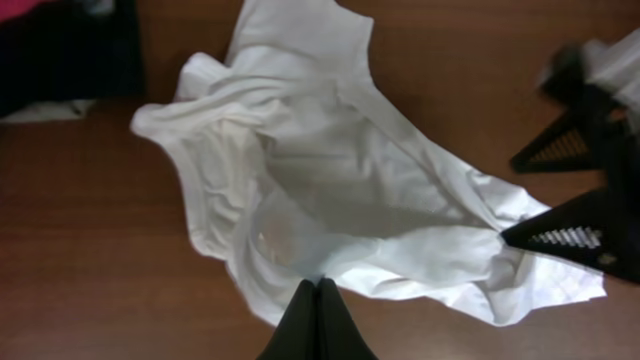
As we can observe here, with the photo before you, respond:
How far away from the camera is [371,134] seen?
16.01 inches

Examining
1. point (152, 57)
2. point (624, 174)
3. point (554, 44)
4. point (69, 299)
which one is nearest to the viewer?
point (624, 174)

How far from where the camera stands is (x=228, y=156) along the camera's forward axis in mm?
372

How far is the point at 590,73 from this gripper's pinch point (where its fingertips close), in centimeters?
20.7

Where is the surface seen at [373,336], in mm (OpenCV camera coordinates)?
(59, 174, 362)

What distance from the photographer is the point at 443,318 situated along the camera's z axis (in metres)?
0.378

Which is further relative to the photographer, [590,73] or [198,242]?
[198,242]

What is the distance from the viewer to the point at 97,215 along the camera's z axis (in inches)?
13.65

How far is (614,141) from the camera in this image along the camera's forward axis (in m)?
0.206

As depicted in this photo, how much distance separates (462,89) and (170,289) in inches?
17.56

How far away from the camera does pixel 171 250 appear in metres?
0.350

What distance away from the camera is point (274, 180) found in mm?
373

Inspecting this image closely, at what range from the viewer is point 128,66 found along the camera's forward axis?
35.9 cm

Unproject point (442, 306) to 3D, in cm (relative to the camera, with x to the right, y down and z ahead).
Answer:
(14.3, 14.8, 38.1)

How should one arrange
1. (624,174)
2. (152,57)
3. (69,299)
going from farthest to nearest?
1. (152,57)
2. (69,299)
3. (624,174)

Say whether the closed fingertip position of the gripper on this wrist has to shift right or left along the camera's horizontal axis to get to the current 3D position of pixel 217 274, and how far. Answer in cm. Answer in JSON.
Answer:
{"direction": "left", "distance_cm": 11.2}

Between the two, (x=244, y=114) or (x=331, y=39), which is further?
(x=331, y=39)

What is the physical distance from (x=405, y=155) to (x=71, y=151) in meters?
0.387

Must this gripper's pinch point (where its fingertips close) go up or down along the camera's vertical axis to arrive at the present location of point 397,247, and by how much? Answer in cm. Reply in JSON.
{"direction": "down", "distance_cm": 4.3}

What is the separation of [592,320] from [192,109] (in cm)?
55.0

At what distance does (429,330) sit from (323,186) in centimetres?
20.7

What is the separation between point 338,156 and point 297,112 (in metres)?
0.073

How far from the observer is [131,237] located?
347 millimetres

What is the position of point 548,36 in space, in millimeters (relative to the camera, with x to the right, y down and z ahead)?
(352, -224, 498)

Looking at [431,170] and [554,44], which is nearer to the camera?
[431,170]

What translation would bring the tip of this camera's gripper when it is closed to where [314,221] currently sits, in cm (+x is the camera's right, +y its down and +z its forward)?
(-0.7, 1.3, 27.9)

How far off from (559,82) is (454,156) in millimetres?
219
